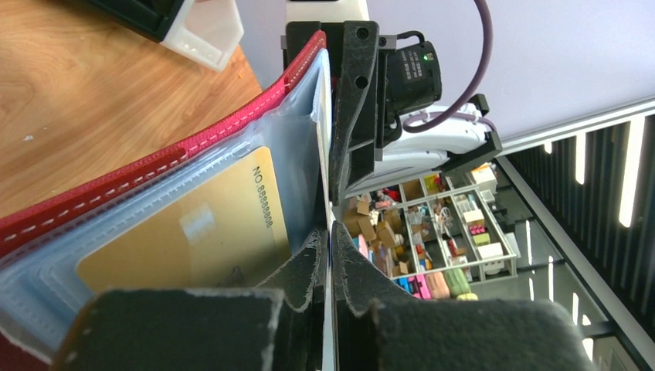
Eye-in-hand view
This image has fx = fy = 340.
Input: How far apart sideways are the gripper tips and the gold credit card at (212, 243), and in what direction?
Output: Left: 1.5 inches.
